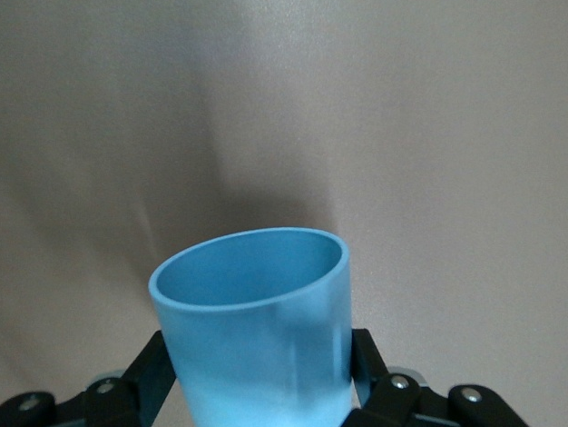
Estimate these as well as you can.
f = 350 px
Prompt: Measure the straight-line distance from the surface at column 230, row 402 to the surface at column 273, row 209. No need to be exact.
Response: Around 4 inches.

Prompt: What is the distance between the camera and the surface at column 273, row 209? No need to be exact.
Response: Around 7 inches.

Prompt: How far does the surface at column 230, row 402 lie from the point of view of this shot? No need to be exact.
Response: Around 5 inches.

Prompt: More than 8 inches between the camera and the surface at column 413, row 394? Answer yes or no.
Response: No.

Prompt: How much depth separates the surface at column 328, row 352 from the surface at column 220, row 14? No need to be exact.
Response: Around 2 inches.

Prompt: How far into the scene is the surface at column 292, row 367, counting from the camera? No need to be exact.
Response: Around 4 inches.

